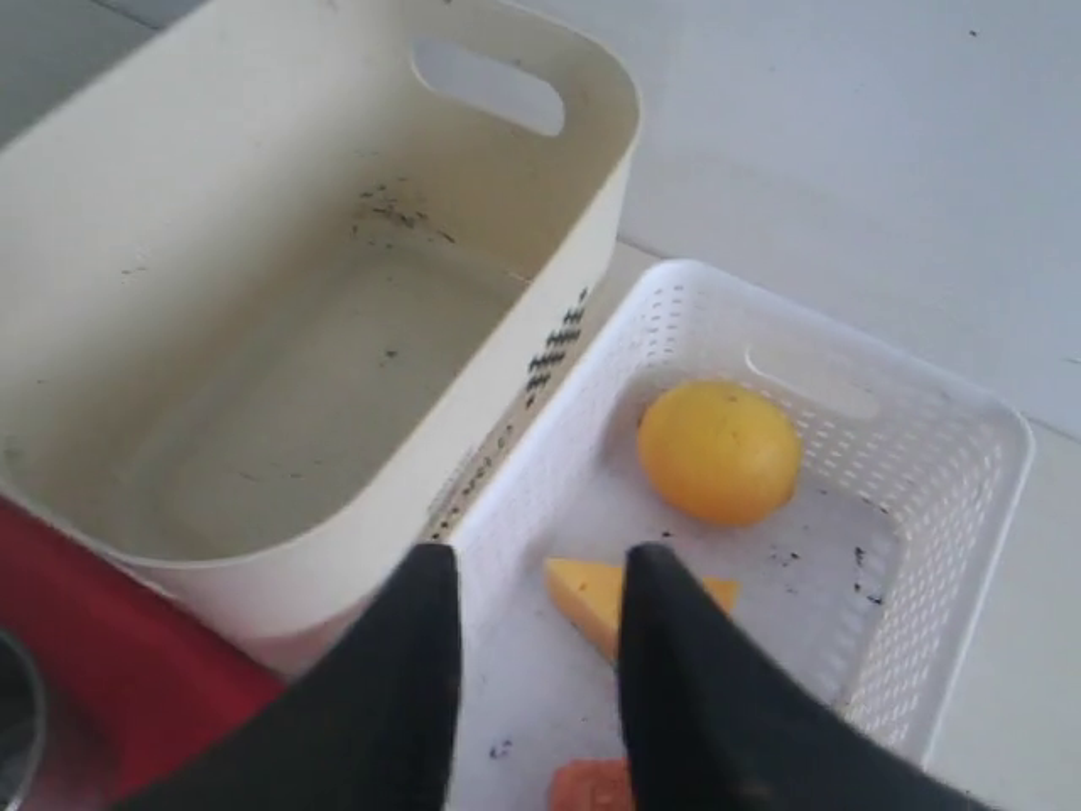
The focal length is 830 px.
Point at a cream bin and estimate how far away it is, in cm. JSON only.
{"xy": [303, 337], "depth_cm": 40.7}
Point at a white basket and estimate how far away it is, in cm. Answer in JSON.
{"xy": [945, 558], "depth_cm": 29.2}
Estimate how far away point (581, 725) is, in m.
0.31
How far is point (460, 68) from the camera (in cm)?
36.8
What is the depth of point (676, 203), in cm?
41.0
